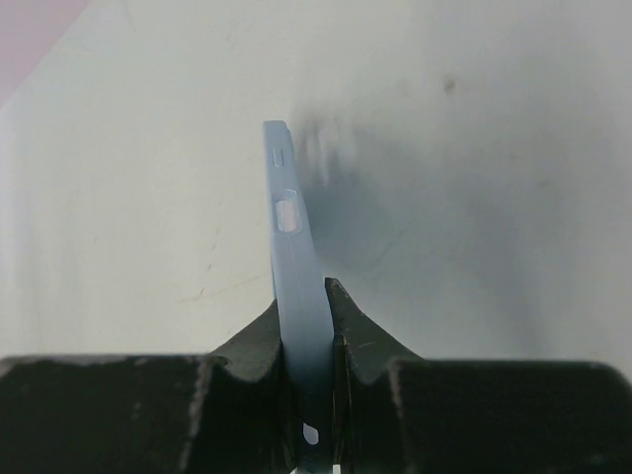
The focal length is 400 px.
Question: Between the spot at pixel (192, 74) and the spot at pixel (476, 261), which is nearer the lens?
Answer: The spot at pixel (476, 261).

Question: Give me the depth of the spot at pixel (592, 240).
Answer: 15.0 cm.

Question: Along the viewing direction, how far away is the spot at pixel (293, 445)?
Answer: 9.5 cm.

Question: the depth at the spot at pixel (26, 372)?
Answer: 3.4 cm.

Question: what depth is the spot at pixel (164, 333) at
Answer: 30.5 cm.

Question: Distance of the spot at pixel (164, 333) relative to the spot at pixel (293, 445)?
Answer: 23.8 cm.

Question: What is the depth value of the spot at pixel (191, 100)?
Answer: 29.3 cm.

